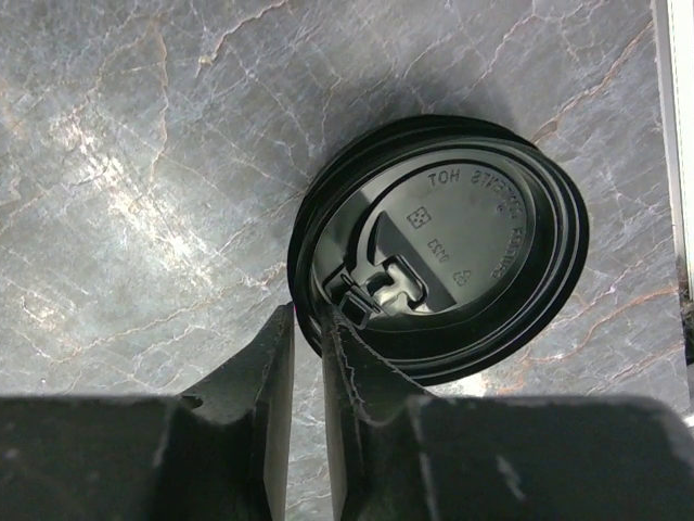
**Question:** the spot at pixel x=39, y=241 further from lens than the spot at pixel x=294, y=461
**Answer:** no

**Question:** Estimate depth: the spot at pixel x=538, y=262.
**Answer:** 166mm

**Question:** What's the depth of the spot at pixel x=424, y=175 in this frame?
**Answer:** 144mm

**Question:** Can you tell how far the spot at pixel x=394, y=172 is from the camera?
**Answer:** 141mm

